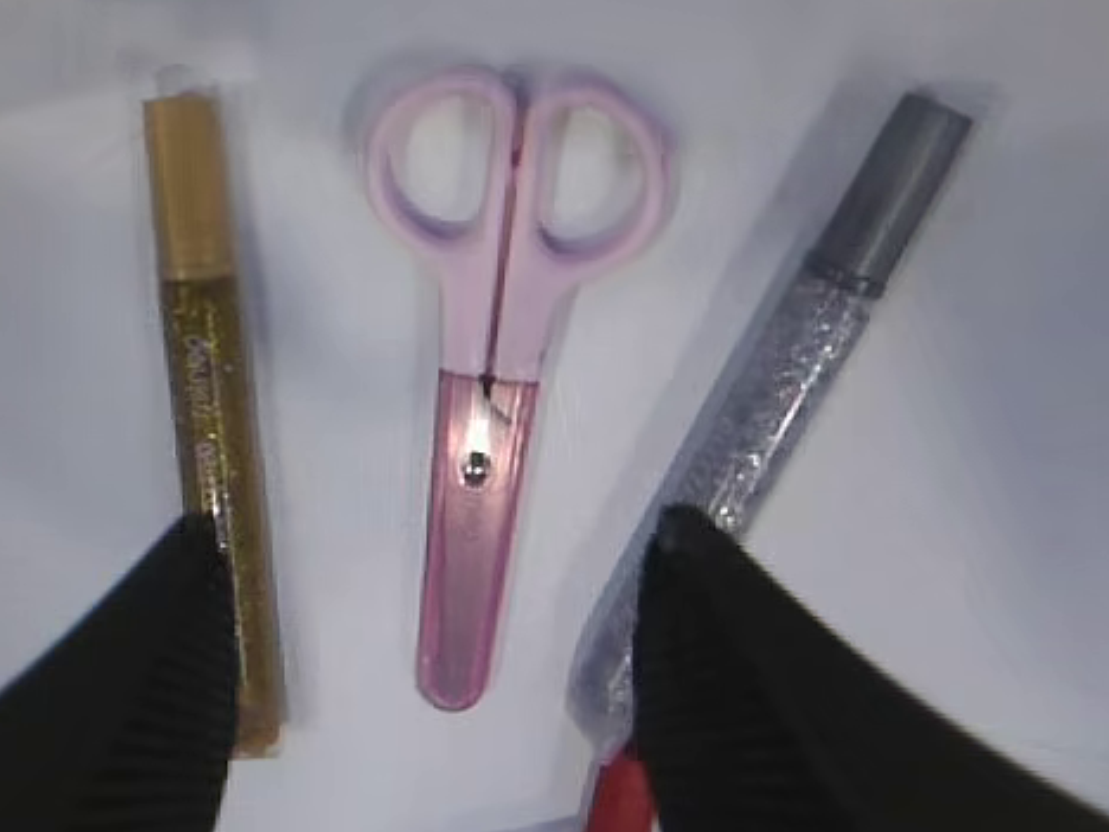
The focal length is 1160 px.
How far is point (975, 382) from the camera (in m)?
0.205
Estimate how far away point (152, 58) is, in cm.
21.5
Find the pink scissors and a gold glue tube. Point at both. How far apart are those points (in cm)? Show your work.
Pink scissors: at (510, 273), depth ≈ 21.1 cm
Gold glue tube: at (209, 392), depth ≈ 21.5 cm
Gap across the image ≈ 6.0 cm
Depth gap = 21.5 - 21.1 = 0.4 cm
Total distance = √(gap across the image² + depth gap²) = √(6.0² + 0.4²) = 6.0 cm
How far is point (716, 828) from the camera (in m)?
0.094
